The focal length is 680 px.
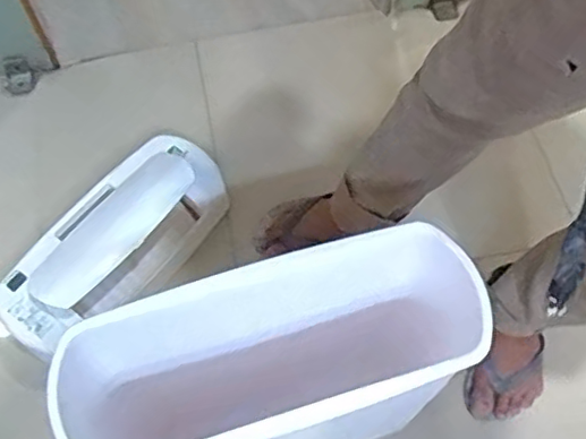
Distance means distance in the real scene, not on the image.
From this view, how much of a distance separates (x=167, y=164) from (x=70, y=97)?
328 millimetres

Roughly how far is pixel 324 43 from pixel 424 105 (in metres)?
0.585

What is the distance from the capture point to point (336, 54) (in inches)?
54.69

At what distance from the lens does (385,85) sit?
1398 mm

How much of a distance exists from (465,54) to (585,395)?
1.933ft

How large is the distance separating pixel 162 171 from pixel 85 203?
13.2 centimetres

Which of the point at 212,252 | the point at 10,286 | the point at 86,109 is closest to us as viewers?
the point at 10,286

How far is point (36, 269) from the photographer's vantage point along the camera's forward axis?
102.8 centimetres

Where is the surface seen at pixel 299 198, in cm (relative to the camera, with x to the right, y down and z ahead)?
(1.2, -3.6, 117.0)

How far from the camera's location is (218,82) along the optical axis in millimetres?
1348

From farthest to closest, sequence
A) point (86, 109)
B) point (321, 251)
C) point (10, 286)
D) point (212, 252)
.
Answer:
1. point (86, 109)
2. point (212, 252)
3. point (10, 286)
4. point (321, 251)

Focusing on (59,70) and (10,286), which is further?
(59,70)

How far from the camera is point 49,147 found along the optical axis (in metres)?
1.272

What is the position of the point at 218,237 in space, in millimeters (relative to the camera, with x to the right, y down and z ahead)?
(-127, 30, 1144)

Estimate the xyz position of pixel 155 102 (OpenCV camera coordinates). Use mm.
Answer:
(-275, -235, 1354)

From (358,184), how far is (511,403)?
1.309ft

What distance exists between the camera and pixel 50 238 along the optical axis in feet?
3.454

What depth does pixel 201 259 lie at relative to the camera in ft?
3.715

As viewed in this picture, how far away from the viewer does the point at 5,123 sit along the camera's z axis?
1253 millimetres

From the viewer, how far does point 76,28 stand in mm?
1328

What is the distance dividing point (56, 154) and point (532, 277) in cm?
87.7

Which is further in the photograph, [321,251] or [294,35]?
[294,35]

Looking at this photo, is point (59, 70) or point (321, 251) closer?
point (321, 251)
